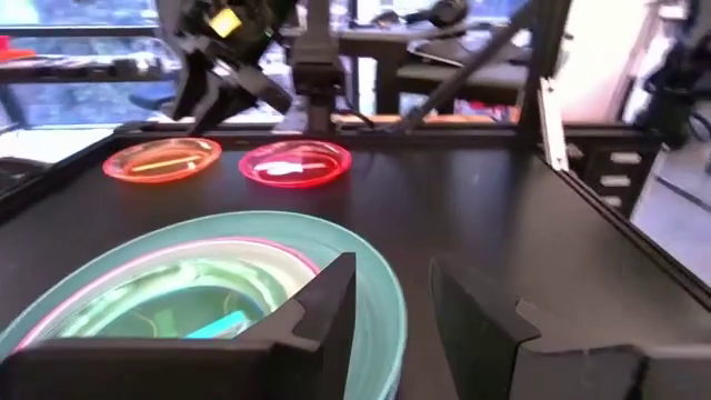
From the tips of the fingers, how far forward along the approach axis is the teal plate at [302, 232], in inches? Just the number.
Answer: 8.0
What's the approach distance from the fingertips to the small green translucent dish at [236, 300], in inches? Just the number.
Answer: 5.3
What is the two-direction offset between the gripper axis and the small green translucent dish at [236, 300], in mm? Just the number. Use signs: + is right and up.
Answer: (-104, -107)
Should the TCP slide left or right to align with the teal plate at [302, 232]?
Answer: left
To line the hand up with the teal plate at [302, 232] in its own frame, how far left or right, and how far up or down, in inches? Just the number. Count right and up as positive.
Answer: (-2.4, -3.2)
